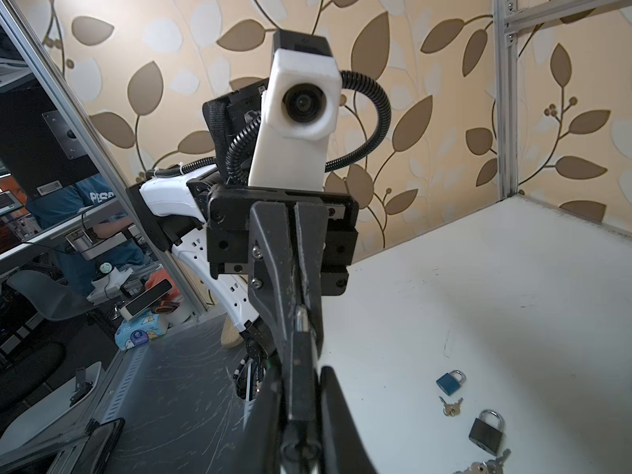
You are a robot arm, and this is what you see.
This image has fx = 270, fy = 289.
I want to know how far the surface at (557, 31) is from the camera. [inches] Approximately 23.0 inches.
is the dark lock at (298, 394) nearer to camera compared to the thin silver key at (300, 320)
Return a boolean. True
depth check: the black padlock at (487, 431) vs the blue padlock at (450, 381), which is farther The blue padlock.
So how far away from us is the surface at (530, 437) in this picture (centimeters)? Approximately 37.0 centimeters.
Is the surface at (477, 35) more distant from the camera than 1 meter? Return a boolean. False
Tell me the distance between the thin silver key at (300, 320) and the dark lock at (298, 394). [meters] Approximately 0.031 meters.
